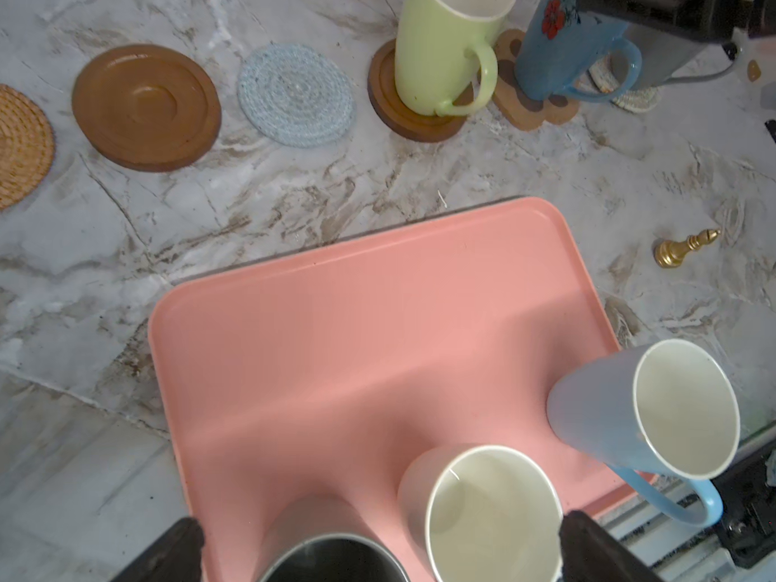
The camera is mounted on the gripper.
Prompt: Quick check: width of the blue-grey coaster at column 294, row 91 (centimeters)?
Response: About 10.4 cm

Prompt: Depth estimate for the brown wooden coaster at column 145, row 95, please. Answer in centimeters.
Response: About 31.7 cm

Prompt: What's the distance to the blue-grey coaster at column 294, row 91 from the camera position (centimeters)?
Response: About 34.9 cm

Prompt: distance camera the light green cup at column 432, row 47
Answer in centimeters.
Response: About 29.8 cm

